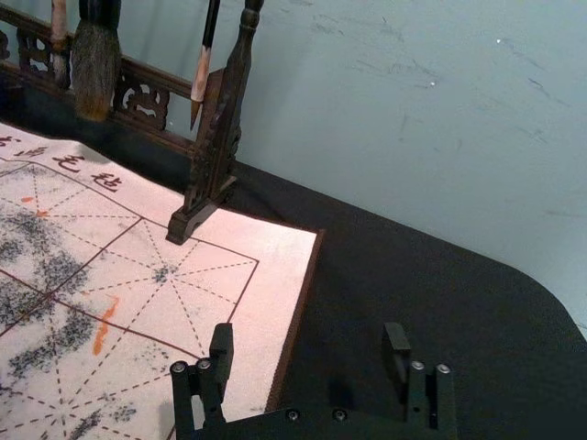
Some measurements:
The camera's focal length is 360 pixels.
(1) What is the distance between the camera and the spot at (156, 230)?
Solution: Roughly 28.3 cm from the viewpoint.
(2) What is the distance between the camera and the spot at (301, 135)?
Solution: Roughly 39.8 cm from the viewpoint.
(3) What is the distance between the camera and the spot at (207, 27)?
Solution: Roughly 23.5 cm from the viewpoint.
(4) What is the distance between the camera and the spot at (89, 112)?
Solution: Roughly 27.8 cm from the viewpoint.
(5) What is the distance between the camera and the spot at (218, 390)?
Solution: Roughly 13.1 cm from the viewpoint.
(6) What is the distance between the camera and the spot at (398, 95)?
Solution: Roughly 36.0 cm from the viewpoint.
